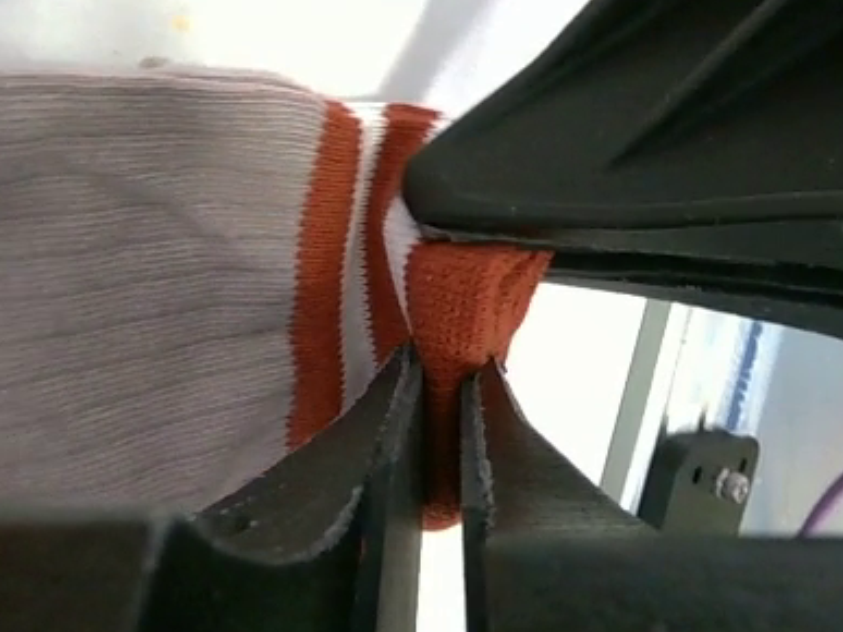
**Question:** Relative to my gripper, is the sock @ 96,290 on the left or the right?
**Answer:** Left

